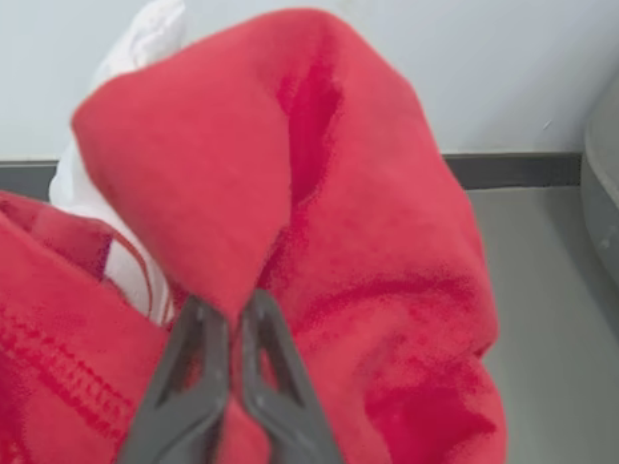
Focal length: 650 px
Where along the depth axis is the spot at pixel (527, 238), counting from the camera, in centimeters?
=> Roughly 71.0 cm.
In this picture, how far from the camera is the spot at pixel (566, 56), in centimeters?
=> Roughly 62.8 cm from the viewpoint.
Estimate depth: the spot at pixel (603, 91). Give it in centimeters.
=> The depth is 67.5 cm.
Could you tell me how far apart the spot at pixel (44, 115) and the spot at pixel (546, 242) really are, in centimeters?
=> Roughly 51.2 cm in a straight line.
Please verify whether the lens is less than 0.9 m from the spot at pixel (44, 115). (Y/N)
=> Y
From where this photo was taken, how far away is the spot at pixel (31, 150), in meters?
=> Its depth is about 0.559 m.
